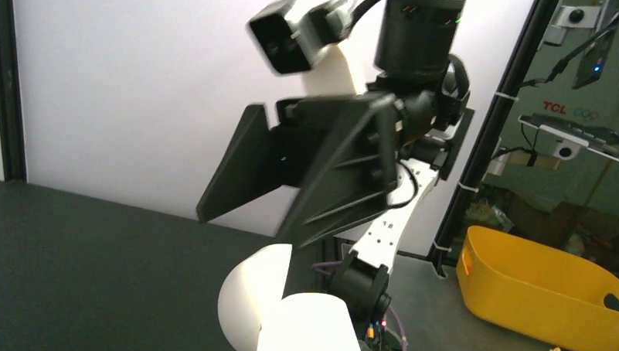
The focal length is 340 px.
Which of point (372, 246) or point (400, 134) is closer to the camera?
point (400, 134)

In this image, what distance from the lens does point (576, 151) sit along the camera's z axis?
0.756 m

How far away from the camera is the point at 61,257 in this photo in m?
0.559

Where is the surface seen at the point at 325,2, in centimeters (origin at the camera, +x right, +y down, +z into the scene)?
(1.0, -10.2, 19.6)

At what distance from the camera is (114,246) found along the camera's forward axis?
0.617 m

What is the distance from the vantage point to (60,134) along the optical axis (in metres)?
0.750

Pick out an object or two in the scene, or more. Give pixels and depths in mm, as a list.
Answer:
- case (257, 303): 117 mm
- yellow bin (543, 294): 593 mm

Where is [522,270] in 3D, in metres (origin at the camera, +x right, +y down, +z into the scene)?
(0.498, 0.223, 0.778)

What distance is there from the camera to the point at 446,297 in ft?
2.312

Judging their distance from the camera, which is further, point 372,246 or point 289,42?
point 372,246

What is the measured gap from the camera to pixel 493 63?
2.204 feet

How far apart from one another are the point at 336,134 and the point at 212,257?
1.781ft

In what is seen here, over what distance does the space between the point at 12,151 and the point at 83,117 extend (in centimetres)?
17.8

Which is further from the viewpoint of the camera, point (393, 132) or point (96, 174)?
point (96, 174)

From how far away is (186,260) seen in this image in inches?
24.67

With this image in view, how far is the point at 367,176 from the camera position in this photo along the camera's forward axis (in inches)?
7.66

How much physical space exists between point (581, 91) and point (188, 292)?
2891mm

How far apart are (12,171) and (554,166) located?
125.0 centimetres
